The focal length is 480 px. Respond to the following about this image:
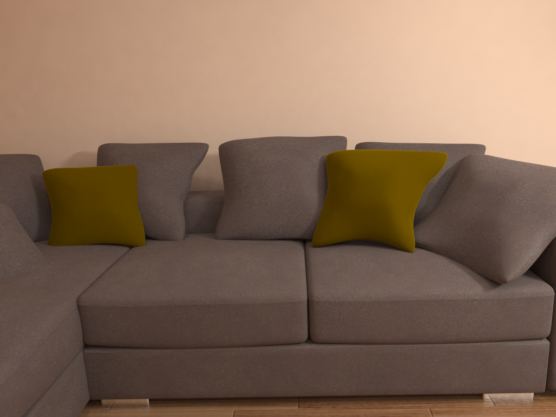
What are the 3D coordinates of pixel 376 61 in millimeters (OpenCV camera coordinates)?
(649, -967, 3170)

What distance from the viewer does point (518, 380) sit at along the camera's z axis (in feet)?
6.82

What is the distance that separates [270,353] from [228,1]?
2.23 metres

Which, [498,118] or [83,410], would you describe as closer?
[83,410]

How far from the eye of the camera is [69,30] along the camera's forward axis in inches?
126

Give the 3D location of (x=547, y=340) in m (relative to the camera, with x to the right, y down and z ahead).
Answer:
(1.14, 0.56, 2.04)

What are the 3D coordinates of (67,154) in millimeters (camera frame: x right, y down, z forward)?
(-1480, -380, 3386)

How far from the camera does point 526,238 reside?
1984mm

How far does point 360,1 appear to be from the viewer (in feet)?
10.1

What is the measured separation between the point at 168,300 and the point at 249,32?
1.92 m

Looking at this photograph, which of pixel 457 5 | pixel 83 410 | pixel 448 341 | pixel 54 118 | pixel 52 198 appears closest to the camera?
pixel 448 341

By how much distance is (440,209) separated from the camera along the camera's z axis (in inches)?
95.4

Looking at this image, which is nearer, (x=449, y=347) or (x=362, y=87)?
(x=449, y=347)

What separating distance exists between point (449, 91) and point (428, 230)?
1270 millimetres

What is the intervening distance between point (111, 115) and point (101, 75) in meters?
0.27

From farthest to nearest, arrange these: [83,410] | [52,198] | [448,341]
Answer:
[52,198] → [83,410] → [448,341]

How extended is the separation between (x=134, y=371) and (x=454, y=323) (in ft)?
4.60

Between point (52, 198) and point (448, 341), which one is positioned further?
point (52, 198)

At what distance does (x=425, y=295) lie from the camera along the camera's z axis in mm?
1998

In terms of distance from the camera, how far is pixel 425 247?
2370mm

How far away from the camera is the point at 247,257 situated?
2.39 metres

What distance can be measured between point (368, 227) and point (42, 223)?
1.93m

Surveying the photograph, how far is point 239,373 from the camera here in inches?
83.3
